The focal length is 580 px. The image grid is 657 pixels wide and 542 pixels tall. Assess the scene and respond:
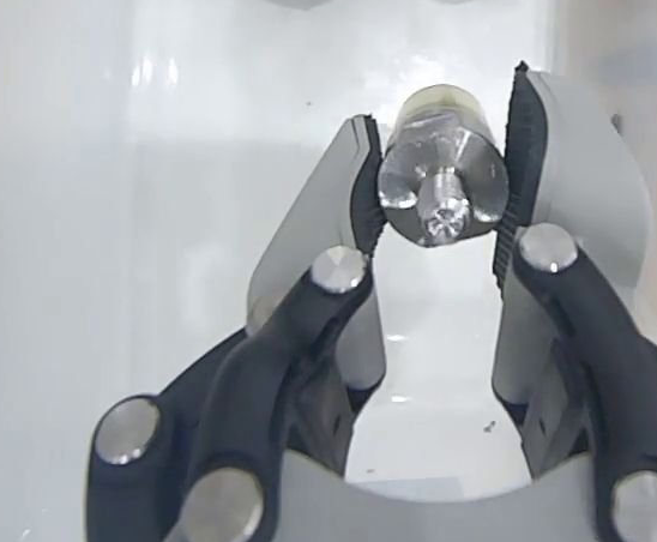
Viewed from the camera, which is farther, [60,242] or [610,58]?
[60,242]

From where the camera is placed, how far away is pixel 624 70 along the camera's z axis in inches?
6.83

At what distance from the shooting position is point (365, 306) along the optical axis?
9.3 centimetres

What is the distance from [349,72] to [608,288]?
17.4 cm

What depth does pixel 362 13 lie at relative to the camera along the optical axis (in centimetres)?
22.3

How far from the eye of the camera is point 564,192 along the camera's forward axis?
0.309 ft

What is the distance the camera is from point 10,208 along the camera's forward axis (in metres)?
0.18

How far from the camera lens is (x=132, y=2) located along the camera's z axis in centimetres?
22.3

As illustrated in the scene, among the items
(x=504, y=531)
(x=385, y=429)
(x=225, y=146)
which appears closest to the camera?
(x=504, y=531)

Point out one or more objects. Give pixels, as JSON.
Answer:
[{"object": "small shiny stepped metal fitting", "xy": [435, 203]}]

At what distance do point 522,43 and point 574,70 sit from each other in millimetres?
27

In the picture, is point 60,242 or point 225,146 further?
point 225,146

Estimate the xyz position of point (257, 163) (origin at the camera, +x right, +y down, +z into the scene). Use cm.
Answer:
(-3.0, -4.3, 23.9)

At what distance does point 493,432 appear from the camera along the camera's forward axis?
10.12 inches

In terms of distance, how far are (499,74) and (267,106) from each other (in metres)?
0.10

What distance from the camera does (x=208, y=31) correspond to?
0.743 feet

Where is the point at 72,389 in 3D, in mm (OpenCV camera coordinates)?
(-88, 39, 238)

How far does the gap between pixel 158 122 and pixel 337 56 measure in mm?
73
